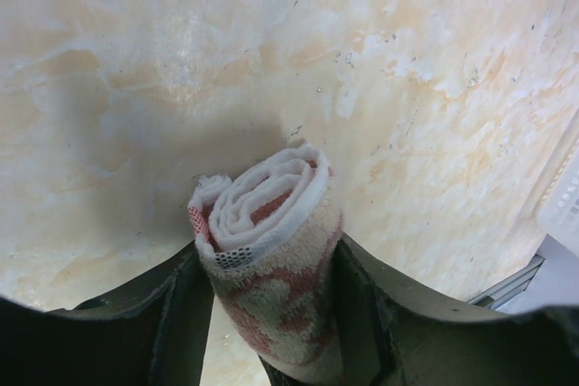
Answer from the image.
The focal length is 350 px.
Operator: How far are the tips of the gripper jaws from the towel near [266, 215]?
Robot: 1.4 in
